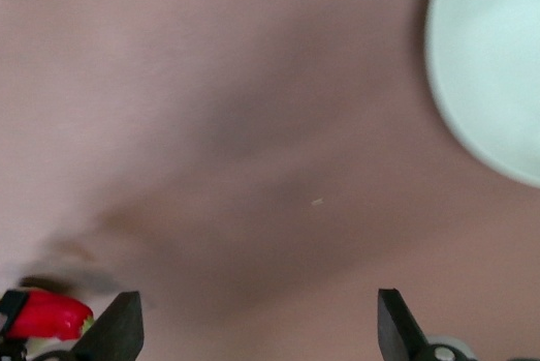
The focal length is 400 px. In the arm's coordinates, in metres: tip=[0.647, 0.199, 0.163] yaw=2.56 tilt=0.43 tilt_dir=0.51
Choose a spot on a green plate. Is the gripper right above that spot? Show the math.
Green plate: pixel (532, 37)
Going straight down, the gripper lands at: (313, 129)
Offset right in the image ≈ 0.134 m
Offset up in the image ≈ 0.074 m
Image right, in the arm's axes = (cos(yaw), sin(yaw)) = (cos(2.56), sin(2.56)) = (-0.836, 0.549)
Image up, in the arm's axes = (-sin(yaw), cos(yaw)) = (-0.549, -0.836)
Move = offset right * image right + offset up * image up = 0.134 * (-0.836, 0.549) + 0.074 * (-0.549, -0.836) = (-0.153, 0.012) m
Goal = tip + move = (0.647, 0.199) + (-0.153, 0.012) = (0.494, 0.211) m
Distance to move = sqrt((-0.153)^2 + 0.012^2) = 0.153 m
Lined up (within 0.02 m)? 0.153 >= 0.02, so no
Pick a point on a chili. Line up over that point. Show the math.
Chili: pixel (31, 317)
Going straight down, the gripper lands at: (313, 129)
Offset right in the image ≈ -0.269 m
Offset up in the image ≈ -0.197 m
Image right, in the arm's axes = (cos(yaw), sin(yaw)) = (cos(2.56), sin(2.56)) = (-0.836, 0.549)
Image up, in the arm's axes = (-sin(yaw), cos(yaw)) = (-0.549, -0.836)
Move = offset right * image right + offset up * image up = -0.269 * (-0.836, 0.549) + (-0.197) * (-0.549, -0.836) = (0.333, 0.017) m
Goal = tip + move = (0.647, 0.199) + (0.333, 0.017) = (0.980, 0.216) m
Distance to move = sqrt(0.333^2 + 0.017^2) = 0.333 m
Lined up before the move (within 0.02 m)? 0.333 >= 0.02, so no
